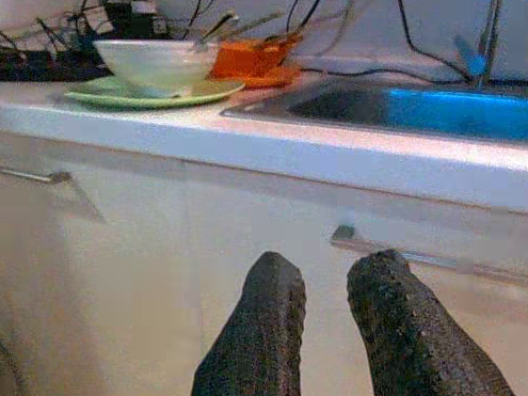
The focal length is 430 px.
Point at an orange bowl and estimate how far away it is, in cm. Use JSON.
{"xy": [250, 58], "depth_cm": 67.7}
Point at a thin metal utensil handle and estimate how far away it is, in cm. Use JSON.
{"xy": [344, 239], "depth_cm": 38.3}
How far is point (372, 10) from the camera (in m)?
0.783
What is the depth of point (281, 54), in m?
0.694
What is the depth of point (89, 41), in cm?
75.3
